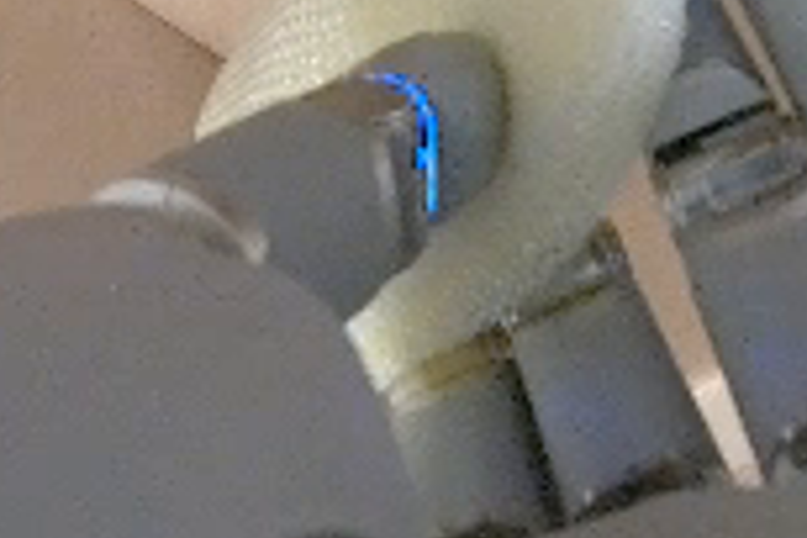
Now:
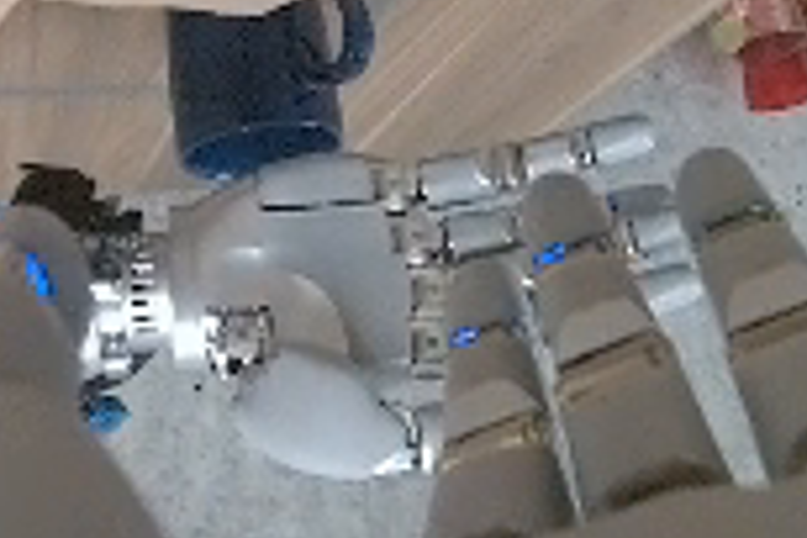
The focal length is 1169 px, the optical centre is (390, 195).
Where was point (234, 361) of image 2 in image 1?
out of view
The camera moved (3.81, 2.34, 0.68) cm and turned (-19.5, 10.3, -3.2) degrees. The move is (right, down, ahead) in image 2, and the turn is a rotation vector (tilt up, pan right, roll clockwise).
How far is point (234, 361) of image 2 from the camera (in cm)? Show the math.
In image 1: out of view, so can't triangulate
Depth by eye ≈ 42.8 cm
